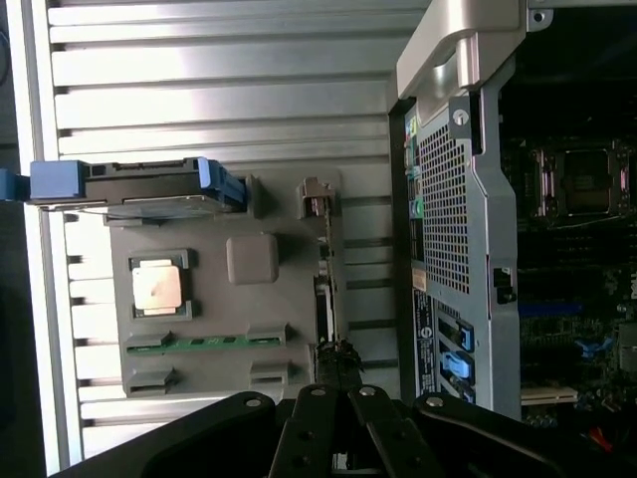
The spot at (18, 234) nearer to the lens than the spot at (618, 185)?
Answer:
no
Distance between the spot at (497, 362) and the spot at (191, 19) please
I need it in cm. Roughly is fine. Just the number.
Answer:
38
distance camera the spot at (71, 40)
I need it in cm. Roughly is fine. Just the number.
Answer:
37
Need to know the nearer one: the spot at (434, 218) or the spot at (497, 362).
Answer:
spot at (497, 362)
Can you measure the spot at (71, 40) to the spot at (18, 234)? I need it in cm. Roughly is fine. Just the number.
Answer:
117
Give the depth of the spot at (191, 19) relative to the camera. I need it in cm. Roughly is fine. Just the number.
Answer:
37
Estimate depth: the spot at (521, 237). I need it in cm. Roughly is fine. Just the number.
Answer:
36
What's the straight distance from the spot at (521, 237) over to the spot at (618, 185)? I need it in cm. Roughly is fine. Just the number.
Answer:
10
